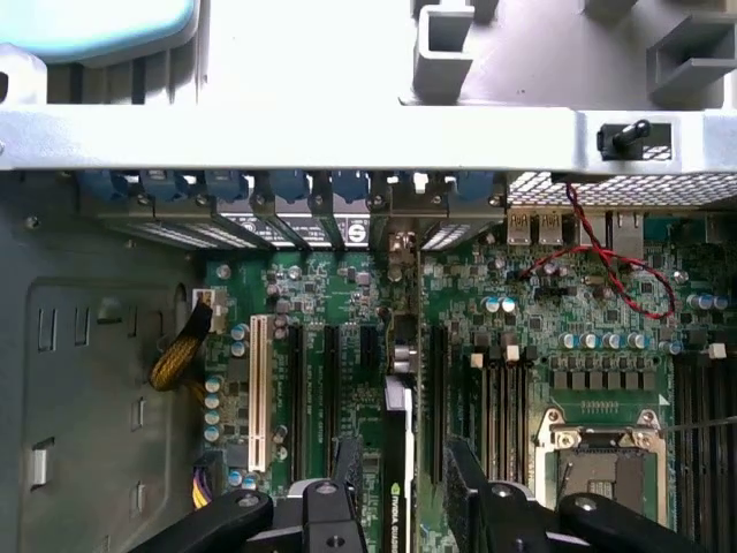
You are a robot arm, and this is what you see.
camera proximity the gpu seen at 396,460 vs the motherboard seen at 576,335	The gpu
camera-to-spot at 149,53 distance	273 mm
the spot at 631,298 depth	266 mm
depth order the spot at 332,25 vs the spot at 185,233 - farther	The spot at 332,25
